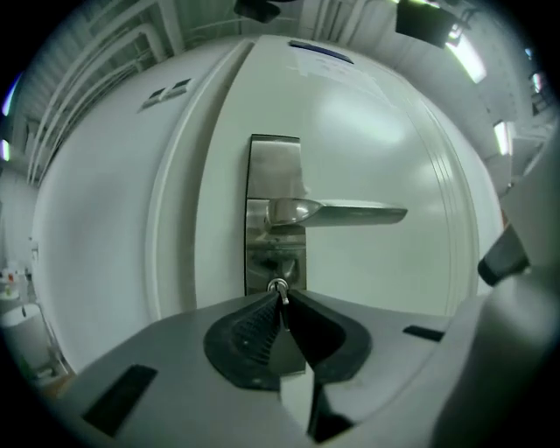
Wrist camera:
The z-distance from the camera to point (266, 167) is 6.2 in.
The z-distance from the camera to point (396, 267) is 6.9 in.
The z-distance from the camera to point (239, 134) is 7.0 in.
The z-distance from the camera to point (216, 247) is 5.9 in.
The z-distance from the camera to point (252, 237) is 5.7 in.
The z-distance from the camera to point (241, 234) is 6.0 in.
